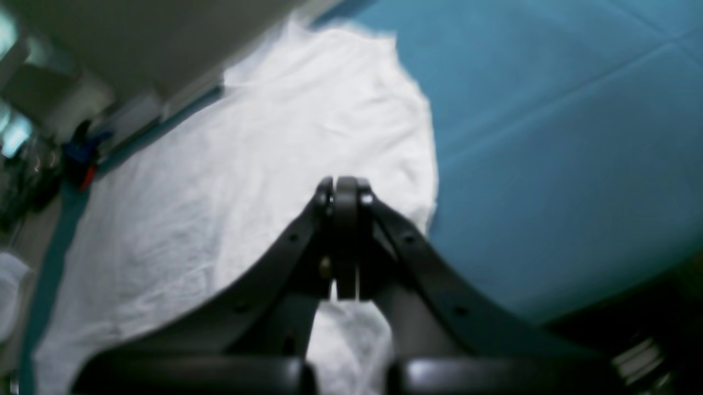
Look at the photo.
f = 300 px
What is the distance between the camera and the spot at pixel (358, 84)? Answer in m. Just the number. 0.404
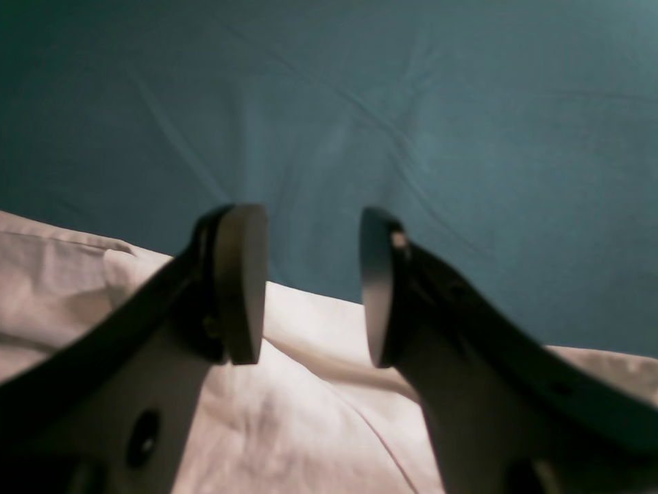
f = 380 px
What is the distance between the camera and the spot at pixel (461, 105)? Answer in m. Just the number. 0.316
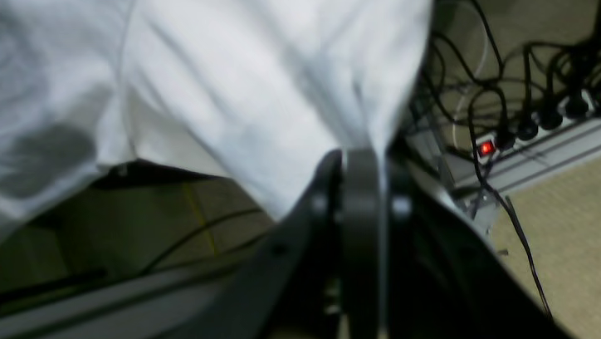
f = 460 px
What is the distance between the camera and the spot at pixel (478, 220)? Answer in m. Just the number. 0.784
